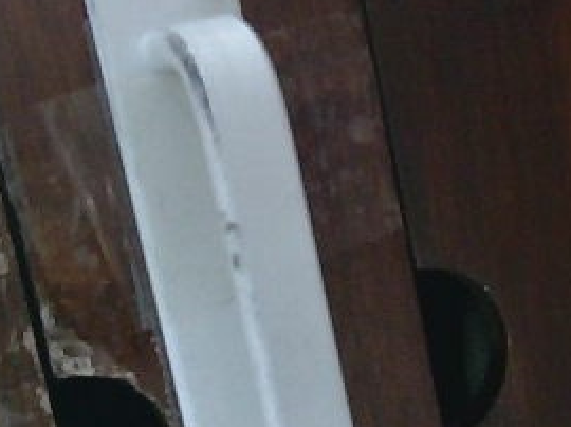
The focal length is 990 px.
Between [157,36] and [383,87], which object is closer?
[157,36]

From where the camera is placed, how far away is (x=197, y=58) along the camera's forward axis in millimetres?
160

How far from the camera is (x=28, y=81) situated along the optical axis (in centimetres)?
18.0

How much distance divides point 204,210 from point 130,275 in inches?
0.78

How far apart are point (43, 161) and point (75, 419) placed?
50 mm

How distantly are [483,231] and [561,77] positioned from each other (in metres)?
0.039

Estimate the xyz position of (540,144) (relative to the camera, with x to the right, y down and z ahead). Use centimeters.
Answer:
(5.6, -1.5, 22.3)

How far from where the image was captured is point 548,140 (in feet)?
0.734

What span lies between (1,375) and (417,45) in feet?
0.354

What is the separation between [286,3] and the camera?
0.651ft

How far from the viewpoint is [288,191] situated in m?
0.163

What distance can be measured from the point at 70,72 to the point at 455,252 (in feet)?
0.299

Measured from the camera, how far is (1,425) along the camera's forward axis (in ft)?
0.597

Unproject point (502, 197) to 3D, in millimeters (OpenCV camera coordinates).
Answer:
(47, -4, 221)

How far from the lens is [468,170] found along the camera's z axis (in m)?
0.217

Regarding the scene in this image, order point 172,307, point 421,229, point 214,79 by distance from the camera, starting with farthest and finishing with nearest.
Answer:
1. point 421,229
2. point 172,307
3. point 214,79

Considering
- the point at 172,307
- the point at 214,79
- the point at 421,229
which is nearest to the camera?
the point at 214,79

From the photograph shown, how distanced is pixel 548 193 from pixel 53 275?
0.111m

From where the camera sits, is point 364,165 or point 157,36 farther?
point 364,165

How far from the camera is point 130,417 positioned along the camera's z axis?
0.632 feet

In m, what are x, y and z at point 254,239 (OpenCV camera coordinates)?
(-0.005, 0.004, 0.161)

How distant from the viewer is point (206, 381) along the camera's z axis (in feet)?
0.621
